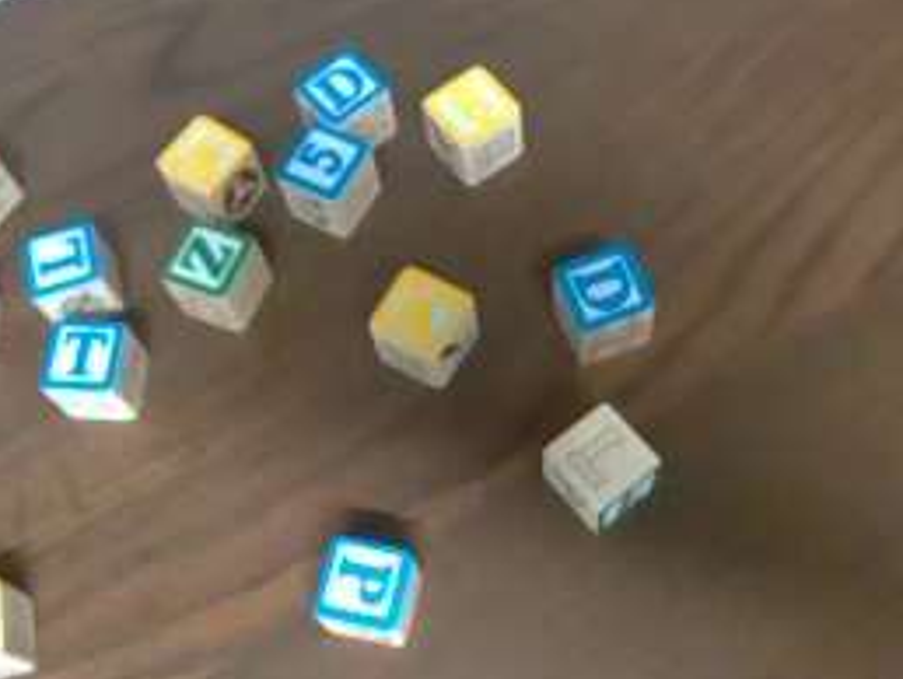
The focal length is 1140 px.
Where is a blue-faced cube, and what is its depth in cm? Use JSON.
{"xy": [372, 575], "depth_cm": 39.4}
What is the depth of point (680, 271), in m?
0.457
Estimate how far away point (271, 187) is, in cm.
49.3
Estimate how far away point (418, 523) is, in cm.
43.1
